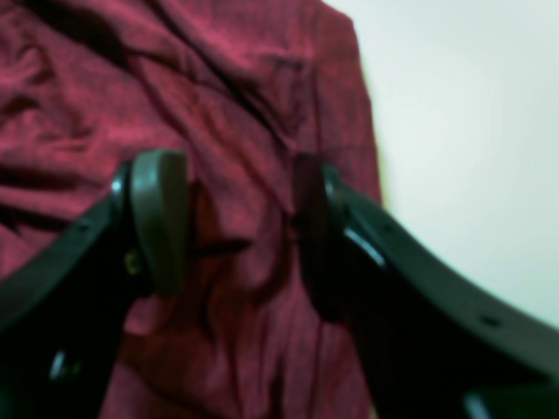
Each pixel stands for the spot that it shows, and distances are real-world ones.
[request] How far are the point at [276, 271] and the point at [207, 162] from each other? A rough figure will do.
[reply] ~5 centimeters
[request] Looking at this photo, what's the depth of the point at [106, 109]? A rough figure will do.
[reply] ~12 centimeters
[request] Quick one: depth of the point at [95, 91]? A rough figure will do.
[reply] ~12 centimeters
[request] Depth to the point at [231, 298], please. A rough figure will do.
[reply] ~12 centimeters
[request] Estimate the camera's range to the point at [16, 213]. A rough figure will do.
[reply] ~12 centimeters
